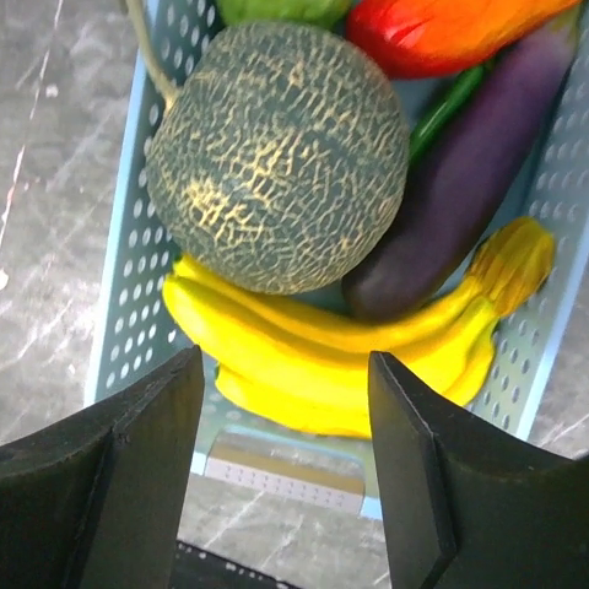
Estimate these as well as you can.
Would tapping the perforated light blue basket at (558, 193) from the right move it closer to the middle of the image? Yes
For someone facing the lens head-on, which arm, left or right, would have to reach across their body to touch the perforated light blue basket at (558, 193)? Right
